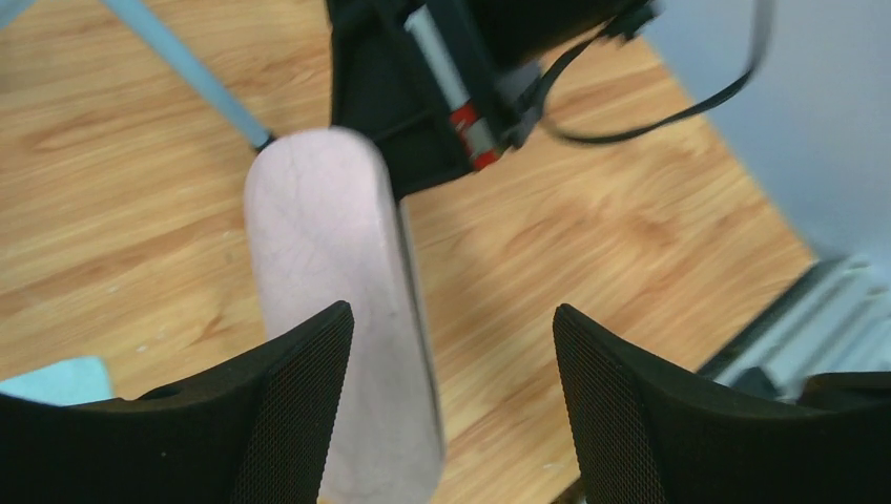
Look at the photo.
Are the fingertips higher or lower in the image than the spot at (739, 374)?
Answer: higher
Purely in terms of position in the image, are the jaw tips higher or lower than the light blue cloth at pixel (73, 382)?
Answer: higher
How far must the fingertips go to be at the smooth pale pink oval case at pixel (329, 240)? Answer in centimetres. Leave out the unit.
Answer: 5.3
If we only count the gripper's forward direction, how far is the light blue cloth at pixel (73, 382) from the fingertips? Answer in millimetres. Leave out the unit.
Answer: 18
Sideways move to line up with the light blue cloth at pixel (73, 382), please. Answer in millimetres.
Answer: 205 left
